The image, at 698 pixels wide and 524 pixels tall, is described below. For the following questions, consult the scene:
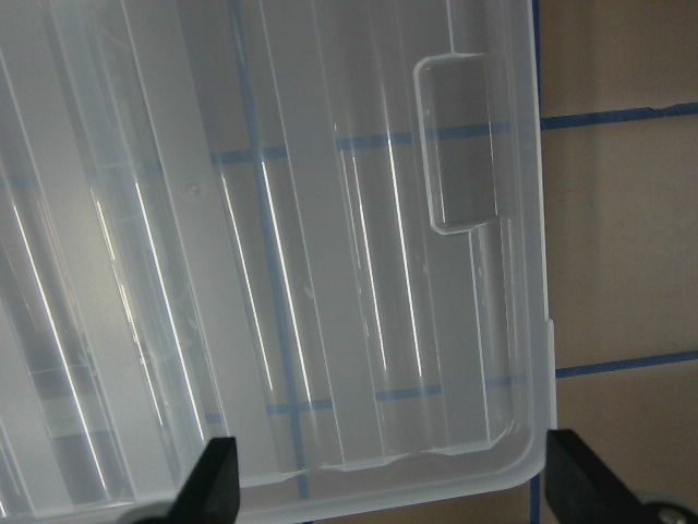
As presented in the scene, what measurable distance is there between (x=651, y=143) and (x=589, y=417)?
0.896ft

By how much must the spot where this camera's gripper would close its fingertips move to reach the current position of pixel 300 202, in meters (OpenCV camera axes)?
(-0.058, -0.108, 0.276)

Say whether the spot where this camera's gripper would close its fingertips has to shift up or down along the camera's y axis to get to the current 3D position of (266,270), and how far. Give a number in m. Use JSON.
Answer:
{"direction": "up", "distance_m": 0.050}

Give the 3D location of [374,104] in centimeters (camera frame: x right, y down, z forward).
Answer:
(1.6, -12.8, 41.9)

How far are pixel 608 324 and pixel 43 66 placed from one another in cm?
54.0

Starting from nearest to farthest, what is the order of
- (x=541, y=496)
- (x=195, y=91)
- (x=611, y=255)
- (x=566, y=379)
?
(x=195, y=91), (x=611, y=255), (x=566, y=379), (x=541, y=496)

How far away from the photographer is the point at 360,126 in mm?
423

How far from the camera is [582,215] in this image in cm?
45.7

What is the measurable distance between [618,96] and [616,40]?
1.78 inches

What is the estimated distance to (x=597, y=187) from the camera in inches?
17.75

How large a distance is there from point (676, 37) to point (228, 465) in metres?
0.484

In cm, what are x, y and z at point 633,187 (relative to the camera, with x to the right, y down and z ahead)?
(25.0, -6.4, 45.3)

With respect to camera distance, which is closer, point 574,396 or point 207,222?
point 207,222

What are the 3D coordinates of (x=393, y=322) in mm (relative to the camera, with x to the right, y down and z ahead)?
(35, 60, 470)

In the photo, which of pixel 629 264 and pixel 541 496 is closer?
pixel 629 264

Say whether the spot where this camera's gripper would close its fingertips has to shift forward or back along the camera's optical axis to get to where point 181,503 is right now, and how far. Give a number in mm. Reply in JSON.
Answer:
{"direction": "back", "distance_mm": 48}

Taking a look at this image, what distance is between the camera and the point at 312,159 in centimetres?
42.7

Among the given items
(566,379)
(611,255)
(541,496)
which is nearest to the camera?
(611,255)

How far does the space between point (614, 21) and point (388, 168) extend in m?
0.222

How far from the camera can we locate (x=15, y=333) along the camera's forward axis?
17.12 inches

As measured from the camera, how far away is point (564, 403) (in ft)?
1.665

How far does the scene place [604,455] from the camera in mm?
526

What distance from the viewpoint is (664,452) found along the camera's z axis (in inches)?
20.87

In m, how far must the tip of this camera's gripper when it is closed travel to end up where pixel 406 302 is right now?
0.309

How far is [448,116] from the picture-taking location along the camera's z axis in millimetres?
426

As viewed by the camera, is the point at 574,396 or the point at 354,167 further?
the point at 574,396

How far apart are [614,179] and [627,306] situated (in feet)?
0.408
